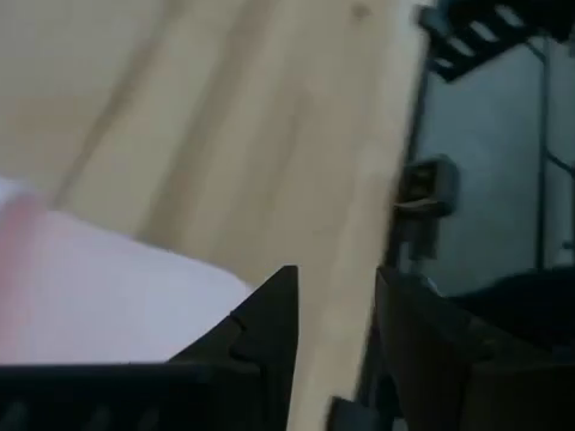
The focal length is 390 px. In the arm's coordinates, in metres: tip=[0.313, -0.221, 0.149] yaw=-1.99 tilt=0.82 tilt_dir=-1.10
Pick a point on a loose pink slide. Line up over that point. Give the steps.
Loose pink slide: pixel (159, 281)
Where the gripper would land: (196, 302)
Offset right in the picture ≈ -0.020 m
Offset up in the picture ≈ 0.010 m
Picture right, in the arm's axes = (cos(yaw), sin(yaw)) = (cos(-1.99), sin(-1.99)) = (-0.407, -0.913)
Picture up, in the arm's axes = (-sin(yaw), cos(yaw)) = (0.913, -0.407)
Move = offset right · picture right + offset up · picture up = -0.020 · (-0.407, -0.913) + 0.010 · (0.913, -0.407) = (0.017, 0.014) m
Target = tip + move = (0.313, -0.221) + (0.017, 0.014) = (0.330, -0.207) m
Distance to move = √(0.017² + 0.014²) = 0.022 m
Lined up before moving (within 0.02 m)? 0.022 ≥ 0.02, so no
